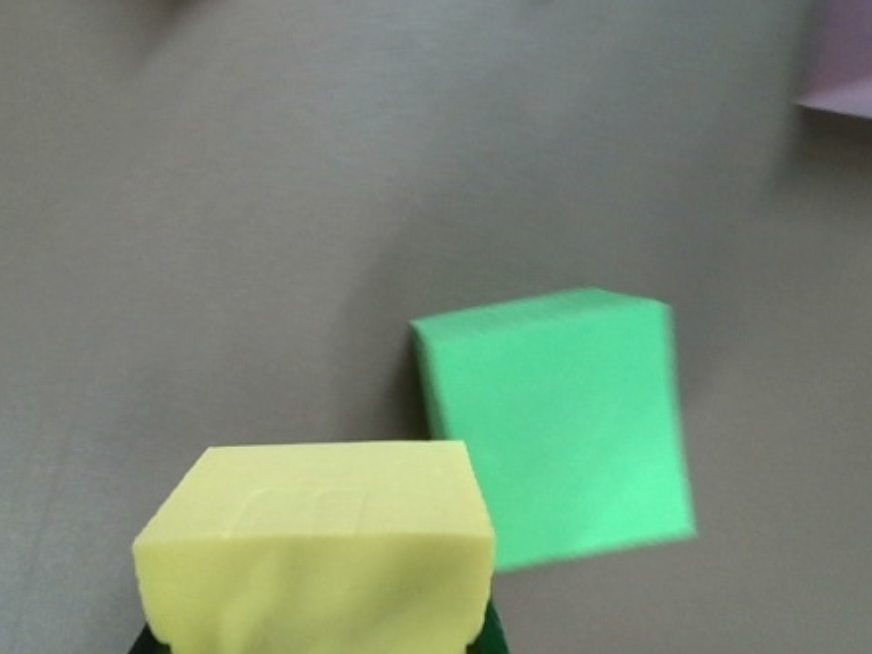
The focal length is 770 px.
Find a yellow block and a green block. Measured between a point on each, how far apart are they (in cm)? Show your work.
Yellow block: at (317, 575), depth: about 12.9 cm
Green block: at (554, 384), depth: about 19.1 cm
Offset across the image: about 6.2 cm
Depth offset = 19.1 - 12.9 = 6.2 cm
Straight-line distance = sqrt(offset across the image^2 + depth offset^2) = sqrt(6.2^2 + 6.2^2) = 8.8 cm
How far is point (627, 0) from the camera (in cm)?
23.5
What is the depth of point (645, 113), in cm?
24.0
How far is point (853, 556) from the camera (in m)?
0.263
